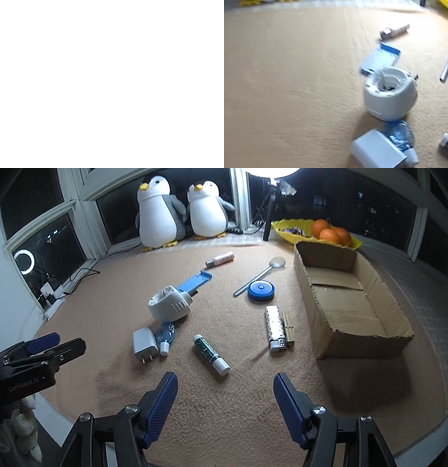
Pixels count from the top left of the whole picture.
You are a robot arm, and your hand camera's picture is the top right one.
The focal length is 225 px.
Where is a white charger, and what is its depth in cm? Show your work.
Position in the image: (378, 155)
Edge pixels: (362, 166), (391, 141)
Apparent span = √((391 - 362)² + (166 - 141)²) = 38 px
Real span ≈ 3.8 cm
Distance = focal length × real span / apparent span = 225 × 3.8 / 38 = 22.5 cm
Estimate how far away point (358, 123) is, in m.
0.262
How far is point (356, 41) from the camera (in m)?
0.367
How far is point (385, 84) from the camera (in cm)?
24.6
